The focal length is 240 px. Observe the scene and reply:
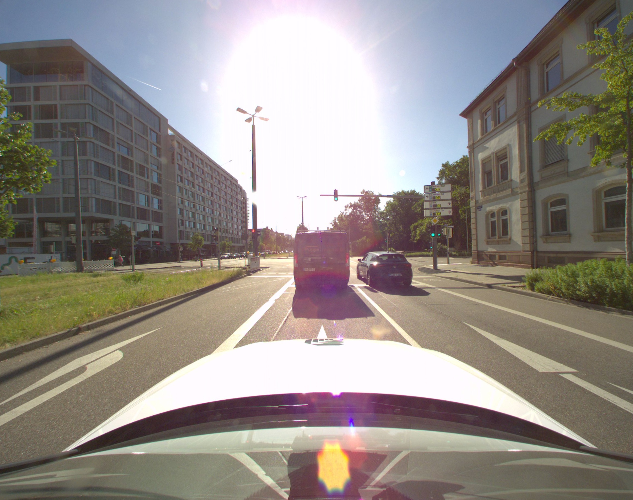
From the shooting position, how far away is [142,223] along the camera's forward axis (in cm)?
5027

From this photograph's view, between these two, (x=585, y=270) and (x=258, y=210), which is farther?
(x=258, y=210)

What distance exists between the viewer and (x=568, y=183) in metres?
11.6

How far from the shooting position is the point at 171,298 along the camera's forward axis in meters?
7.13

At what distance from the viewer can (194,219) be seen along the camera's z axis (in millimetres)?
67484

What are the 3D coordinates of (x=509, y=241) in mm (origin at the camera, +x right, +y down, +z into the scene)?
(12116, -479, 15256)

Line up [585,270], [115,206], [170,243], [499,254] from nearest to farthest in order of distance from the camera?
1. [585,270]
2. [499,254]
3. [115,206]
4. [170,243]

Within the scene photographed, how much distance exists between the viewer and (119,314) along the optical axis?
526 centimetres

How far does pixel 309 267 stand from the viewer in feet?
27.2

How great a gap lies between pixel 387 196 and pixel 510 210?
763 centimetres

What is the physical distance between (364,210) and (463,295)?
2491 inches

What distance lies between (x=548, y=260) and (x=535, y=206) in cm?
305

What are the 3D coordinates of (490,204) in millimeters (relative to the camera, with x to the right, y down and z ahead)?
(12041, -3074, 16824)

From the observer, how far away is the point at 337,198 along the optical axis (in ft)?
57.5

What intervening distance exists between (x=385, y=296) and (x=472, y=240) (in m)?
15.0

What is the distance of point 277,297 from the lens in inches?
294

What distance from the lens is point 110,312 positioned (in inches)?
216

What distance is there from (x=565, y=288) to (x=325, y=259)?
6897mm

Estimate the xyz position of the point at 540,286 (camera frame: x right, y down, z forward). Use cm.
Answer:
(696, 117, 750)

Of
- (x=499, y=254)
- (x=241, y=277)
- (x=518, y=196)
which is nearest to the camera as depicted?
(x=241, y=277)

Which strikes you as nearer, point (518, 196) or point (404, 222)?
point (518, 196)

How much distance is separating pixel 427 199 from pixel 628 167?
10536 mm

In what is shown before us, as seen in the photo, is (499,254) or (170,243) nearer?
(499,254)
